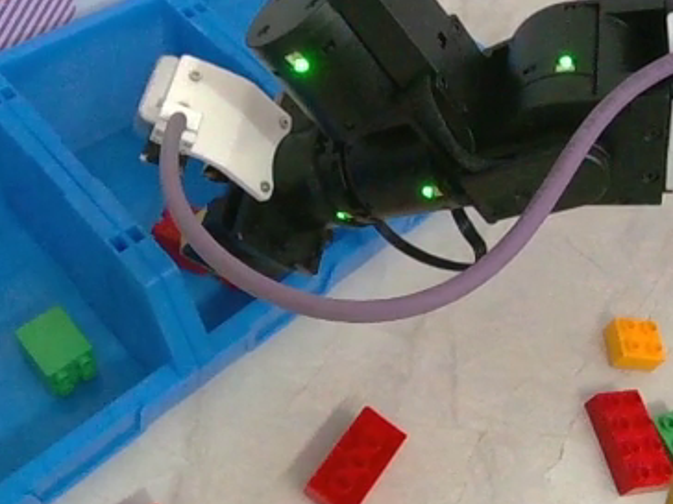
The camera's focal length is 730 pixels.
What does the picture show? A black robot arm with green lights reaches into a divided blue bin, with colourful toy bricks in it and on the pale surface beside it.
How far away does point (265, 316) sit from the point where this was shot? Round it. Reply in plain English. Point (265, 316) sits about 18 inches away.
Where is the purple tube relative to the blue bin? The purple tube passes over part of the blue bin.
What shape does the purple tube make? A wide U-shaped curve
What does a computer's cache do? It keeps frequently used data close at hand so it can be accessed faster.
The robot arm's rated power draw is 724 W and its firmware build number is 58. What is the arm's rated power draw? 724 W
